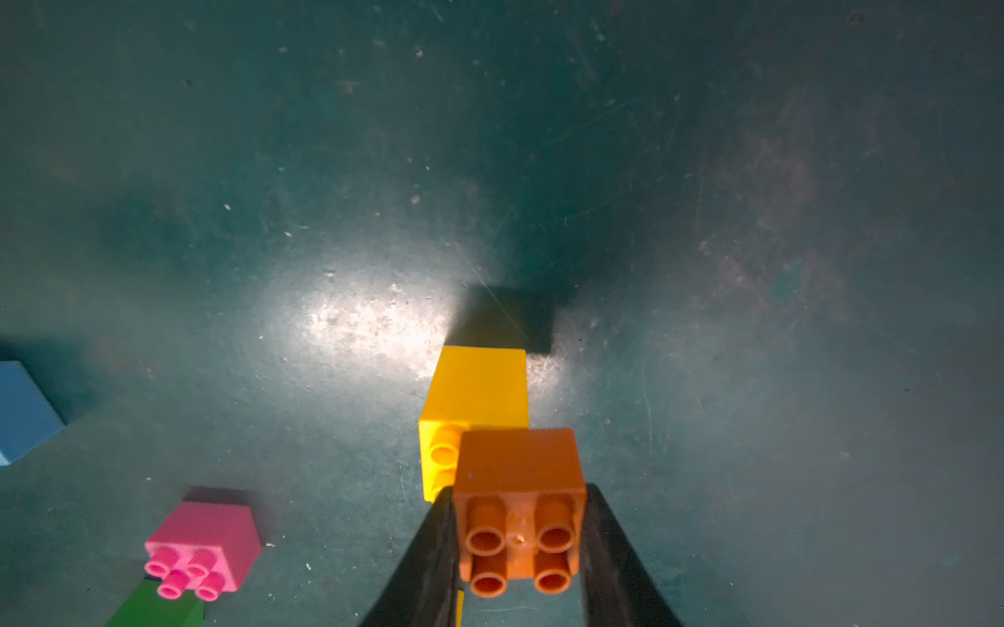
### Let's figure out how wide the orange square brick at <521, 484> is. Give it in cm.
3.0 centimetres

### From this vantage point, how far off is the pink brick at <204, 549>? Give it in cm.
15.5 centimetres

### How far apart, point to point, are the pink brick at <204, 549> and the yellow brick at <479, 380>? Give it in cm.
15.3 centimetres

